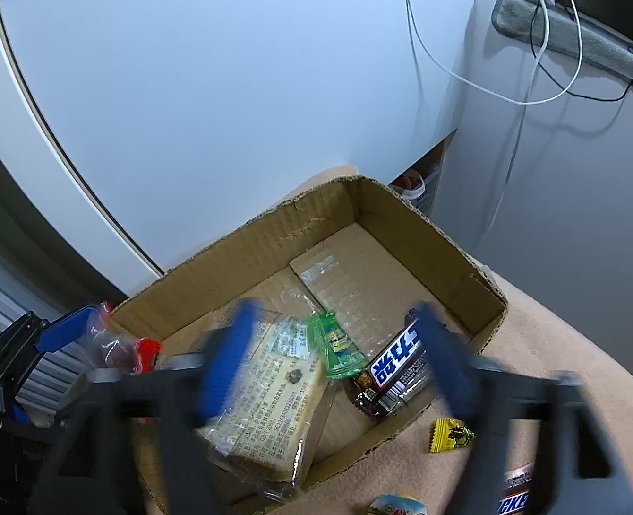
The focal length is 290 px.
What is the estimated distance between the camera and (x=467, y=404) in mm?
63

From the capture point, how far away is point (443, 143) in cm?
60.5

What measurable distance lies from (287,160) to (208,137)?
0.327 ft

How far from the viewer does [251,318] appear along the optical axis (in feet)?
0.342

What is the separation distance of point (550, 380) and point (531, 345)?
0.168 m

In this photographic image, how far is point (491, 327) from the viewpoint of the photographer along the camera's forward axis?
154mm

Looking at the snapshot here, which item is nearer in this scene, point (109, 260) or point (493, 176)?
point (109, 260)

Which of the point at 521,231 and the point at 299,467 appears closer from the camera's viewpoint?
the point at 299,467

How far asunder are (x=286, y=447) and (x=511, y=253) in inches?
29.46

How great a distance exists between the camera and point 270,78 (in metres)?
0.220

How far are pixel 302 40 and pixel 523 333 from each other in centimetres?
32.2

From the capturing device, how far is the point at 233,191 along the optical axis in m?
0.275

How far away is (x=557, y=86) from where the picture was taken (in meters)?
0.307

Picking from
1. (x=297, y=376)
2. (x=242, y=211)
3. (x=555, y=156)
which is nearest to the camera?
(x=297, y=376)

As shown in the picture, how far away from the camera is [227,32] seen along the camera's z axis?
16.6cm

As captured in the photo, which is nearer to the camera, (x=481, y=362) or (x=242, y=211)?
(x=481, y=362)

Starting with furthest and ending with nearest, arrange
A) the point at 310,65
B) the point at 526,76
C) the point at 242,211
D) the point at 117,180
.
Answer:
the point at 526,76 → the point at 242,211 → the point at 310,65 → the point at 117,180

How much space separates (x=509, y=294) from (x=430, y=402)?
0.459 ft

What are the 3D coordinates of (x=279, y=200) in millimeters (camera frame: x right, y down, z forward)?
(-42, -64, 326)

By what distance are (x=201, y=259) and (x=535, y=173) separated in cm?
62.1

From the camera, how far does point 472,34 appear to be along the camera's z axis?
36.2 cm

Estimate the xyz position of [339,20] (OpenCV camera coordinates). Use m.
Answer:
(0.020, -0.232, 0.217)

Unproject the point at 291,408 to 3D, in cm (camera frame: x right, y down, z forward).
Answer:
(-1.4, 8.1, 14.0)
